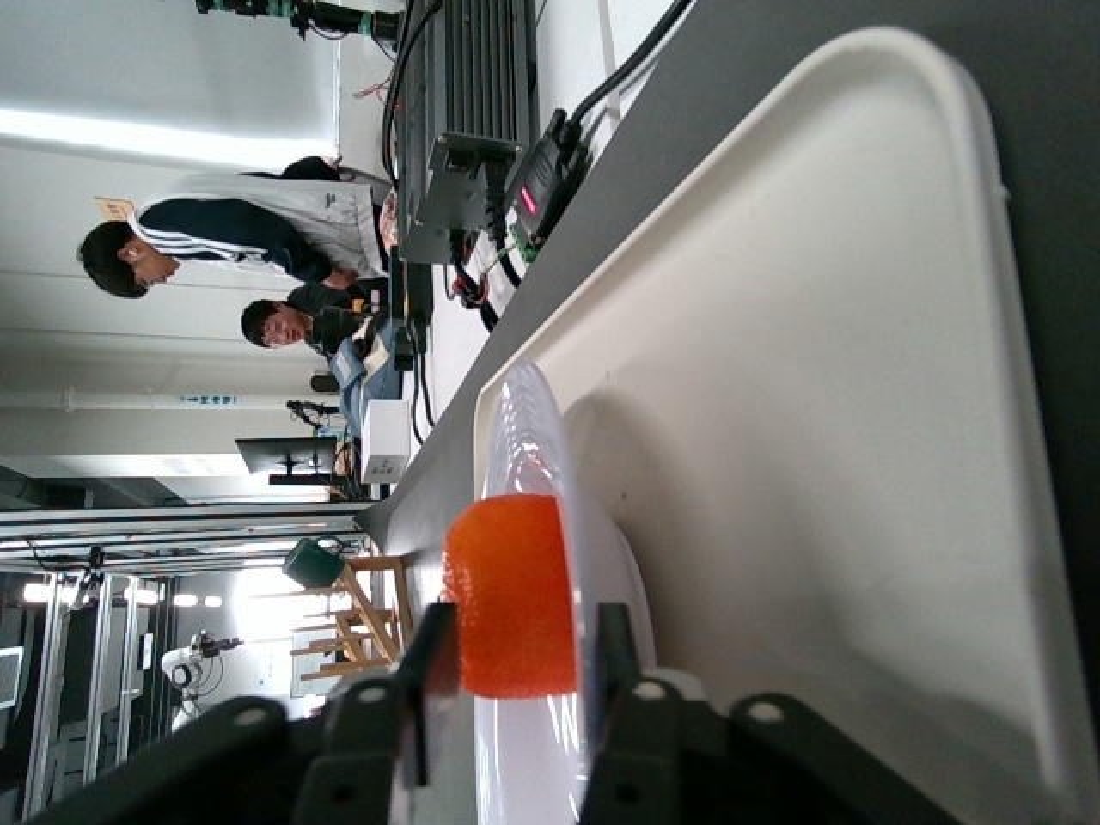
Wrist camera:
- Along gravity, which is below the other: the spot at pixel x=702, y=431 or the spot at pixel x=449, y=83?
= spot at pixel x=702, y=431
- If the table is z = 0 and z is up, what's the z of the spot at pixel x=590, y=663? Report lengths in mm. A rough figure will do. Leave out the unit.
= 52
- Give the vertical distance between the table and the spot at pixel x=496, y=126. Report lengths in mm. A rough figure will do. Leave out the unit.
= 21
